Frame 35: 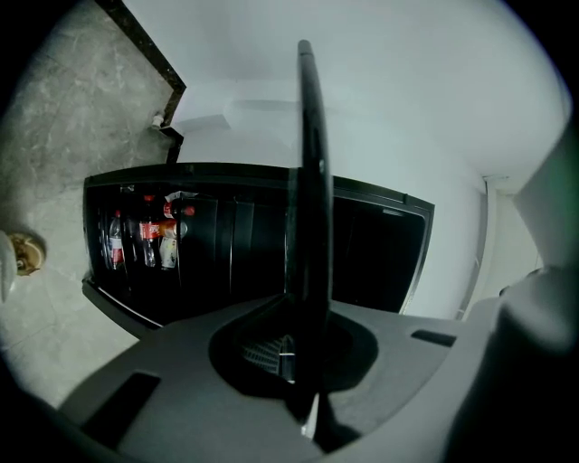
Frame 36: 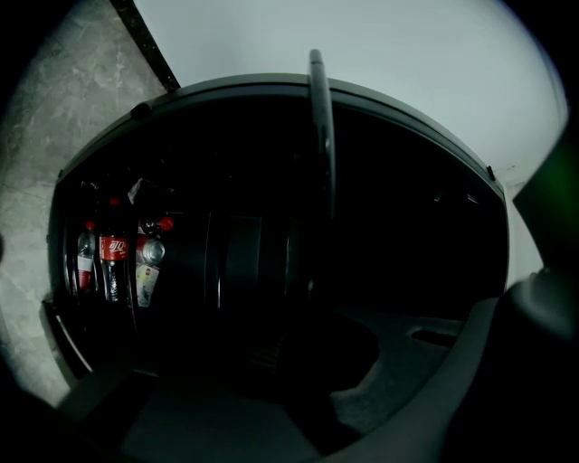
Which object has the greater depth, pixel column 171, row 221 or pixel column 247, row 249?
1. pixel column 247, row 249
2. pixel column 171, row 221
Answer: 1
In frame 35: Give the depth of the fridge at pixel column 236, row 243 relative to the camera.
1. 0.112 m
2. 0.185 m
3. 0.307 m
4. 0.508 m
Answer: 4
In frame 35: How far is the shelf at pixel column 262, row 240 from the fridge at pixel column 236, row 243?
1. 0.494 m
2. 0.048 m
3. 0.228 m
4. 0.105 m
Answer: 4
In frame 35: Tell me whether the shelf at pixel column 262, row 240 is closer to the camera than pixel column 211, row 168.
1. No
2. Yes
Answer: 1
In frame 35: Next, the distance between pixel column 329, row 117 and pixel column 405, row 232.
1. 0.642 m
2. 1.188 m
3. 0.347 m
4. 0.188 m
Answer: 1
